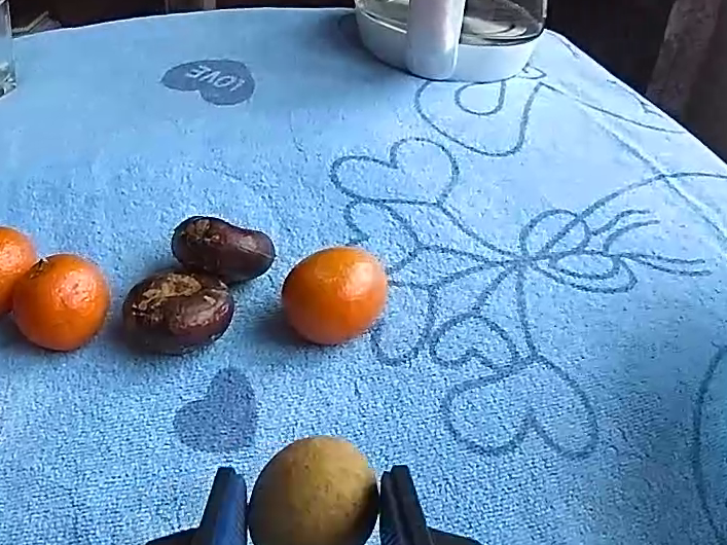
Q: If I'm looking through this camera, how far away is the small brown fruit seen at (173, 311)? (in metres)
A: about 0.230 metres
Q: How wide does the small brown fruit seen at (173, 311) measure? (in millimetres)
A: about 42 millimetres
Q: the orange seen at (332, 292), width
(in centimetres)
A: about 4.2 centimetres
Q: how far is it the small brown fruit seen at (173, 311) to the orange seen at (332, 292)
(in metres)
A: about 0.059 metres
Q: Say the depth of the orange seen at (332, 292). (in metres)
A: about 0.235 metres
